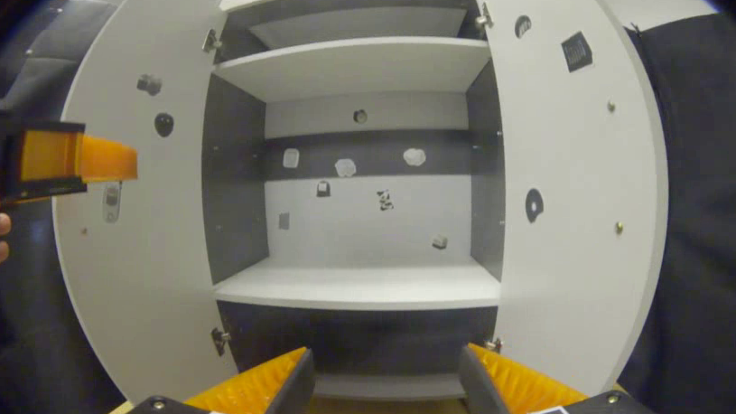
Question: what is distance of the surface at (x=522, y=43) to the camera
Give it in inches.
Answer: 10.5

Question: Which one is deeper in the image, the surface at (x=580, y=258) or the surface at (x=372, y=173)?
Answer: surface at (x=372, y=173)

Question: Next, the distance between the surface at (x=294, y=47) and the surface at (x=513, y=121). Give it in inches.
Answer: 14.2

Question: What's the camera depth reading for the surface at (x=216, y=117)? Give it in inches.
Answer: 17.9

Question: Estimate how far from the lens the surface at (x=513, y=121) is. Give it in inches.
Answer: 13.2

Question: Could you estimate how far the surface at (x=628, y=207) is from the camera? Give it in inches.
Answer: 5.5

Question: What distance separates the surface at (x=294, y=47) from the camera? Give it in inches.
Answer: 16.0

